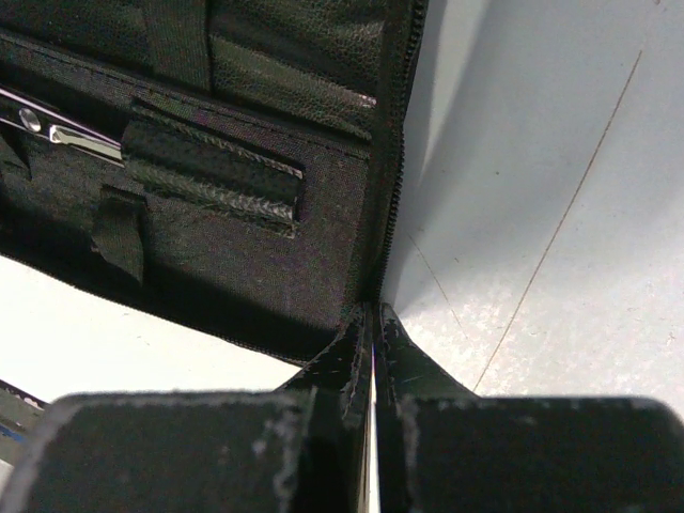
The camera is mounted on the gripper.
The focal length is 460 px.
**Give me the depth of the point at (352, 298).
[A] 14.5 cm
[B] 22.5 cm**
A

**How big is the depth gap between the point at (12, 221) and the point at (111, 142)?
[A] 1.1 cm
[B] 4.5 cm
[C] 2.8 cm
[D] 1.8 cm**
B

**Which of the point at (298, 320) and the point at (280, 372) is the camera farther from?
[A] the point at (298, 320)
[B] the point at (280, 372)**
B

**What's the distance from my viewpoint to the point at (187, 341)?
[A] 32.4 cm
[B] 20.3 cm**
B

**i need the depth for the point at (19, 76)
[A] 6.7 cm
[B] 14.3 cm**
B

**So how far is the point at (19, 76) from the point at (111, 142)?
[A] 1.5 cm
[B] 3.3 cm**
B

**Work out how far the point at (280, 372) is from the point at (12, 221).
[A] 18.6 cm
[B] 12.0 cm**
B

